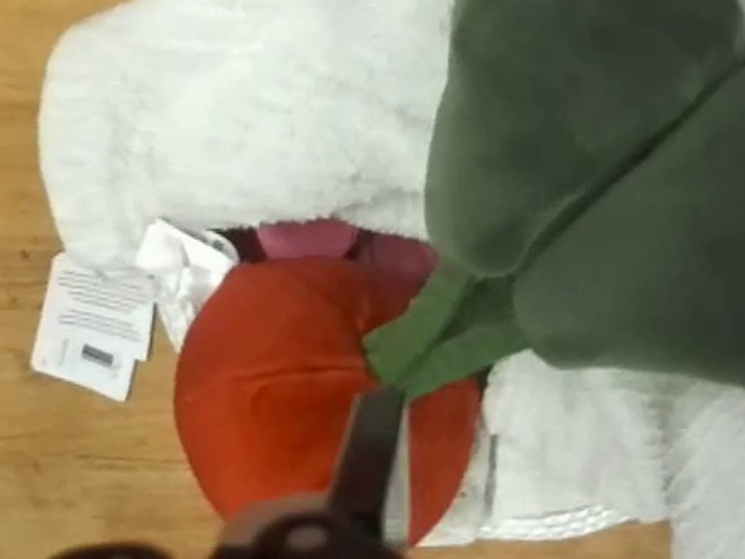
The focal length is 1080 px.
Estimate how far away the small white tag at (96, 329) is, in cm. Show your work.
Real size ≈ 3.6 cm
Edges: (41, 315), (149, 343)
Apparent size = √((149 − 41)² + (343 − 315)²) = 112 px
Distance from the camera = focal length × real size ÷ apparent size = 1080 × 3.6 ÷ 112 = 34.7 cm
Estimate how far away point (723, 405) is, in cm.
25.6
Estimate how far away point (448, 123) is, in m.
0.233
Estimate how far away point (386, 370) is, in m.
0.255
